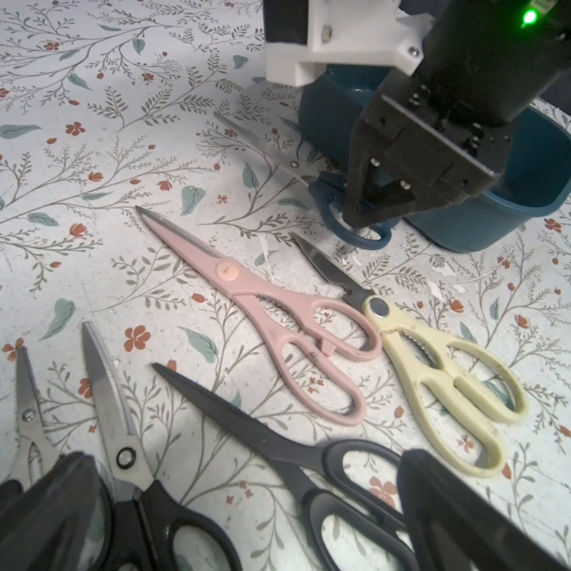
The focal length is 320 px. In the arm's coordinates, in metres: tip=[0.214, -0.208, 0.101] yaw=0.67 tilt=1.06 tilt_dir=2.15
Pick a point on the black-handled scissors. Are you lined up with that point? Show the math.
Black-handled scissors: pixel (290, 457)
Going straight down, the gripper lands at: (220, 485)
Offset right in the image ≈ 0.038 m
Offset up in the image ≈ 0.013 m
Image right, in the arm's axes = (cos(yaw), sin(yaw)) = (cos(0.67), sin(0.67)) = (0.784, 0.621)
Image up, in the arm's axes = (-sin(yaw), cos(yaw)) = (-0.621, 0.784)
Move = offset right × image right + offset up × image up = 0.038 × (0.784, 0.621) + 0.013 × (-0.621, 0.784) = (0.022, 0.034) m
Target = tip + move = (0.214, -0.208) + (0.022, 0.034) = (0.236, -0.174) m
Distance to move = √(0.022² + 0.034²) = 0.040 m
Lined up (within 0.02 m)? 0.040 ≥ 0.02, so no
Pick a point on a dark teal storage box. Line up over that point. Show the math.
Dark teal storage box: pixel (534, 187)
Going straight down, the gripper lands at: (220, 485)
Offset right in the image ≈ 0.287 m
Offset up in the image ≈ 0.225 m
Image right, in the arm's axes = (cos(yaw), sin(yaw)) = (cos(0.67), sin(0.67)) = (0.784, 0.621)
Image up, in the arm's axes = (-sin(yaw), cos(yaw)) = (-0.621, 0.784)
Move = offset right × image right + offset up × image up = 0.287 × (0.784, 0.621) + 0.225 × (-0.621, 0.784) = (0.085, 0.355) m
Target = tip + move = (0.214, -0.208) + (0.085, 0.355) = (0.299, 0.147) m
Distance to move = √(0.085² + 0.355²) = 0.365 m
Lined up to begin with (within 0.02 m)? 0.365 ≥ 0.02, so no
